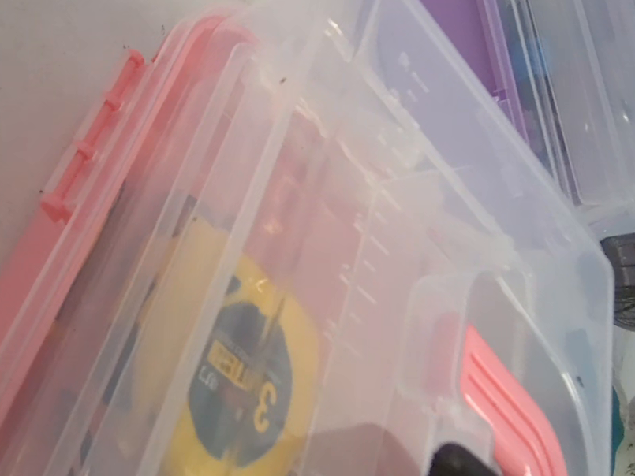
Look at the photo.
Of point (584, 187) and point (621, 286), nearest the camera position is point (584, 187).
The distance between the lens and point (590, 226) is 34.5 centimeters.
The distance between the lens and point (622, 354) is 61.0 centimeters.
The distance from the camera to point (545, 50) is 32.8 centimeters.
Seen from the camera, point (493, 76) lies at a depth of 32.4 centimeters.
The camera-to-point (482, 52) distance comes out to 32.6 centimeters.
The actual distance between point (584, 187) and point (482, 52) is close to 8.5 centimeters.
